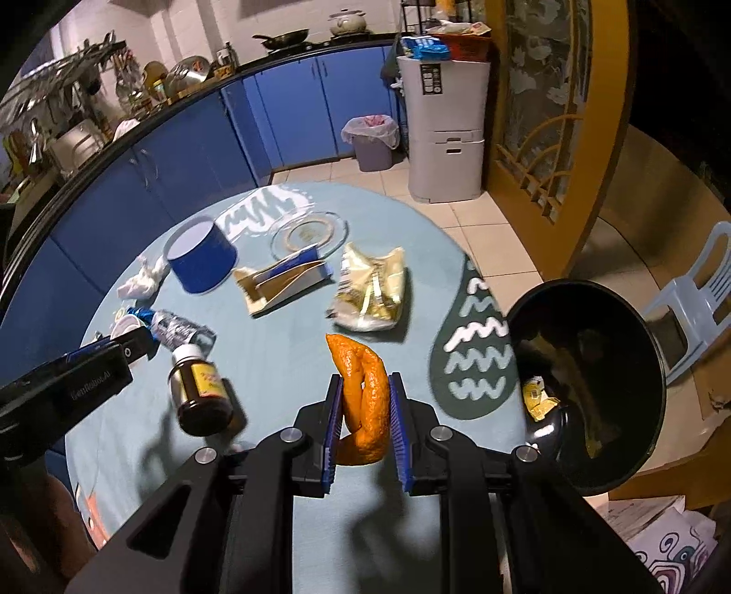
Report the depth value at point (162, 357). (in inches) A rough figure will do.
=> Its depth is about 9 inches.
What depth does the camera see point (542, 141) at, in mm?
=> Maybe 682 millimetres.
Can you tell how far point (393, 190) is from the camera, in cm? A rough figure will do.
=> Looks like 135 centimetres.
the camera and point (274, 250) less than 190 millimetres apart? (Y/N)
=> N
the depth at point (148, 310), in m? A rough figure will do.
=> 0.24 metres or so.
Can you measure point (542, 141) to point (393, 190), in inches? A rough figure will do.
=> It's about 32 inches.
